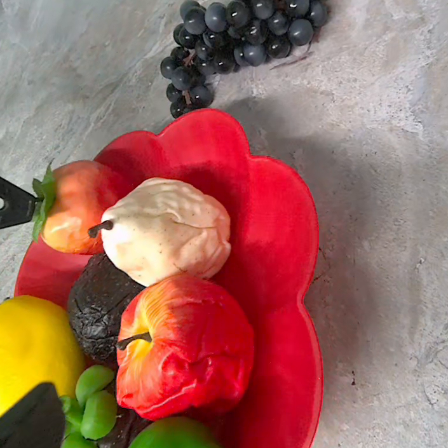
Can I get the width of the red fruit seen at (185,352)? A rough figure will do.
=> 7 cm
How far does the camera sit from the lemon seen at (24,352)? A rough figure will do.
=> 25 cm
